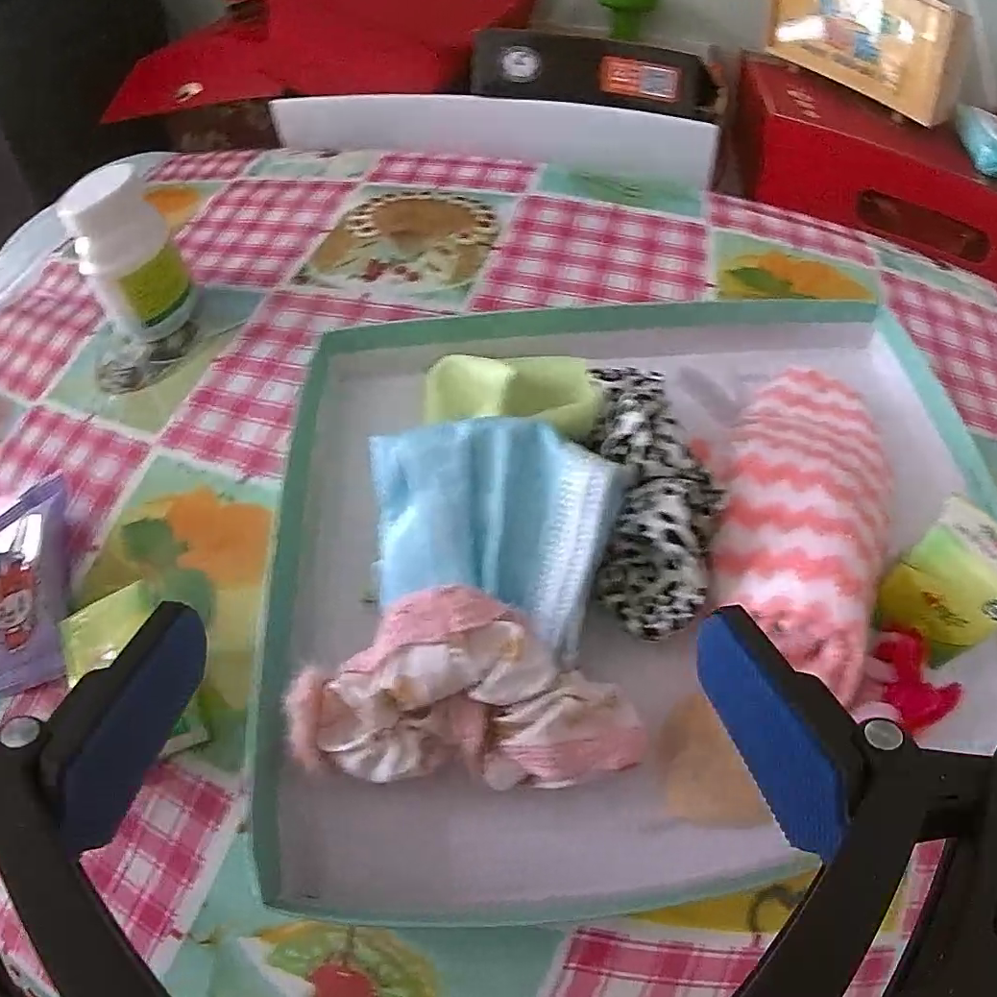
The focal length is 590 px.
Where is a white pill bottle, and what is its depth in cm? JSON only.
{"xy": [133, 269], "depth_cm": 29.0}
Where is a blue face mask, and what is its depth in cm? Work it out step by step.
Pixel: (501, 508)
Endpoints: (375, 490), (601, 553)
Span in pixels = sqrt((601 - 375)^2 + (553 - 490)^2) = 235 px
True span ≈ 7.3 cm
Distance = focal length * true span / span in pixels = 590 * 7.3 / 235 = 18.3 cm
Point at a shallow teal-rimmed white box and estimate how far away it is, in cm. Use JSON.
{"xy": [443, 850], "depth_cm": 15.3}
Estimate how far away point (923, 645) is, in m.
0.14
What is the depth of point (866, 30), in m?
0.35
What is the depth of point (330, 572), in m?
0.22
